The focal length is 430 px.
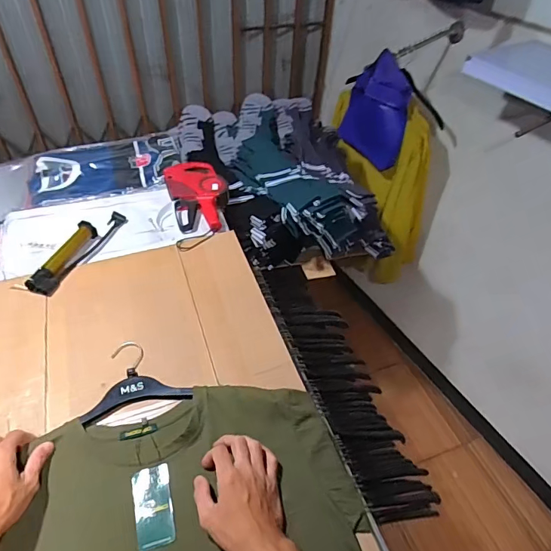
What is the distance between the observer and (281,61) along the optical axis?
2160 millimetres

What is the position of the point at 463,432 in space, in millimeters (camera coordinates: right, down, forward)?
(766, 643, 1736)

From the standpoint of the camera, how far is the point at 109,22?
1.821m

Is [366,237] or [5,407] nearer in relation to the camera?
[5,407]

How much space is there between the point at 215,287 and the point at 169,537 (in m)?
0.412

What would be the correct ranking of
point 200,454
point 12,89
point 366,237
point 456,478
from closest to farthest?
point 200,454
point 366,237
point 456,478
point 12,89

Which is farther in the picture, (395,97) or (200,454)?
(395,97)

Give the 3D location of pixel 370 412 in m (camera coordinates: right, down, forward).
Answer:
(0.225, 0.325, 1.008)

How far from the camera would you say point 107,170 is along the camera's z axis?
1122mm

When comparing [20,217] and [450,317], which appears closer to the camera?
[20,217]

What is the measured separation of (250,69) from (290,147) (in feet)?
3.867

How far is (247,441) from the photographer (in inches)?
22.81

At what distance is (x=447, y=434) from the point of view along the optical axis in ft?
5.707

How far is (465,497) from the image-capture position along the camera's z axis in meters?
1.592

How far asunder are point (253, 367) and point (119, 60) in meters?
1.779

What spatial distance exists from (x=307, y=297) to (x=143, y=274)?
23.13 inches

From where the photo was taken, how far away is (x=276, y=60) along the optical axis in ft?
7.077

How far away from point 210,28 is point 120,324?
1.741 meters

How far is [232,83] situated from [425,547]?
7.066 feet

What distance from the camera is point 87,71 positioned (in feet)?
6.234

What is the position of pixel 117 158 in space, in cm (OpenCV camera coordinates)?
(-43.1, -32.0, 115.8)

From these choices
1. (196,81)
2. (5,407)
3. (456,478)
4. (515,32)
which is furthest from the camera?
(196,81)

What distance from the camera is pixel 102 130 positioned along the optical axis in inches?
80.26
